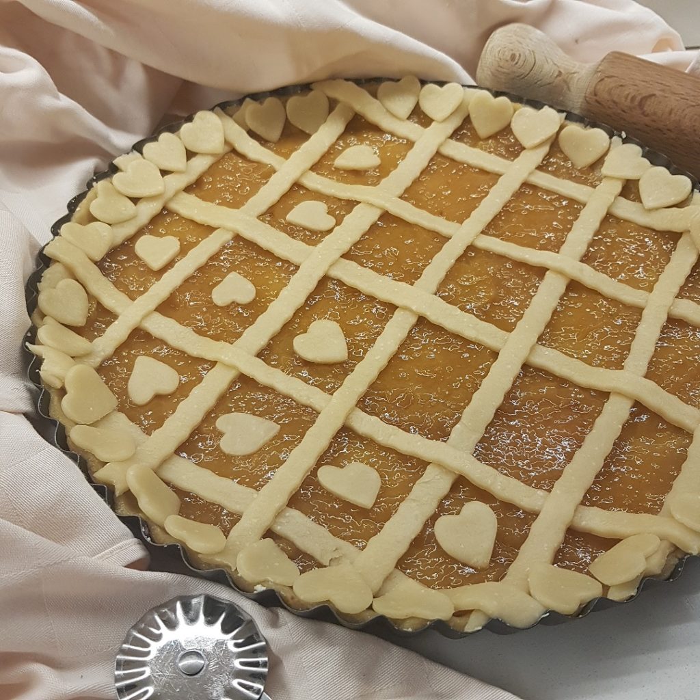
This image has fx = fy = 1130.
### Which has the bigger maximum extent, the heart-shaped dough cutout located at x=335, y=588 or the crossed dough strip located at x=284, y=519?
crossed dough strip

### the rolling pin handle located at x=532, y=67 how wide
Measure in centimetres. Number only.
3.4

### quick check: the crossed dough strip located at x=284, y=519 or the rolling pin handle located at x=532, y=67 closer to cam?
crossed dough strip

